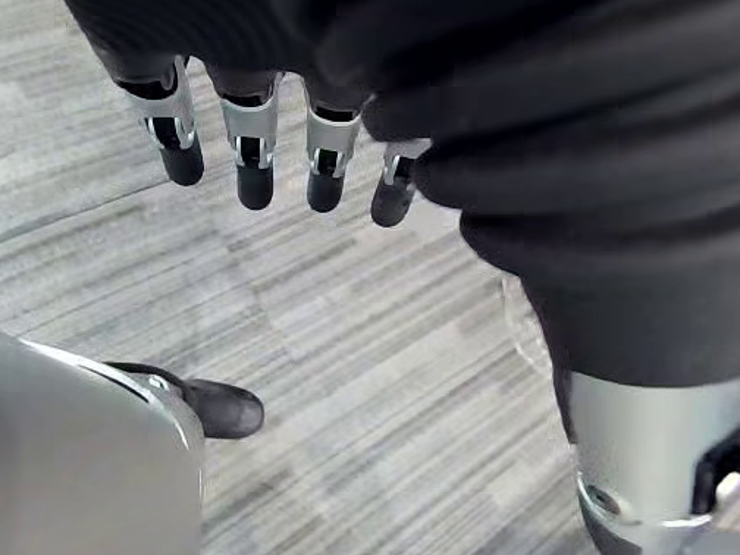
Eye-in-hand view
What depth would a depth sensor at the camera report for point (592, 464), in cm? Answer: 11.7
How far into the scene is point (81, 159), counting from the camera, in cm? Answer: 62.2
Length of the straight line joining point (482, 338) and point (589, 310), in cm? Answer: 64.7
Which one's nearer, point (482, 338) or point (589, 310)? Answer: point (589, 310)
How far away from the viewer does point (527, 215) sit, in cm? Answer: 6.3
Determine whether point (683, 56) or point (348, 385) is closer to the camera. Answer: point (683, 56)
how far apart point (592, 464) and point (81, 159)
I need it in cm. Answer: 72.6
